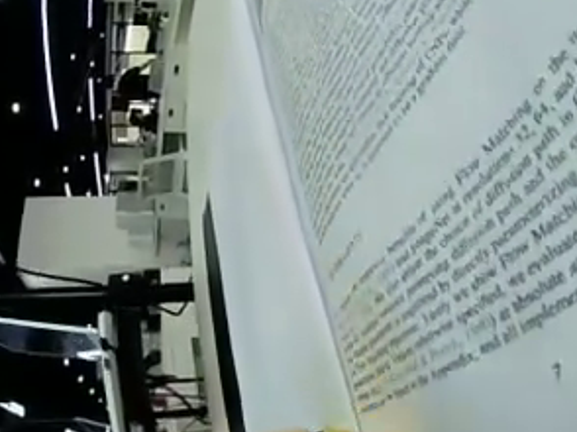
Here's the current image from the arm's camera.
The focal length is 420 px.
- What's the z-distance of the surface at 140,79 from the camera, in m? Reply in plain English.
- About 4.28 m.
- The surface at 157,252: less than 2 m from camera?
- no
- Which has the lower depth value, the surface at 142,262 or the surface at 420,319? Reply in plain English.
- The nearer one is the surface at 420,319.
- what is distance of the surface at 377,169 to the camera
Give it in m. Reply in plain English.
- 0.09 m.
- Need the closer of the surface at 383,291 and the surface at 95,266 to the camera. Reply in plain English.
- It looks like the surface at 383,291 is nearer.
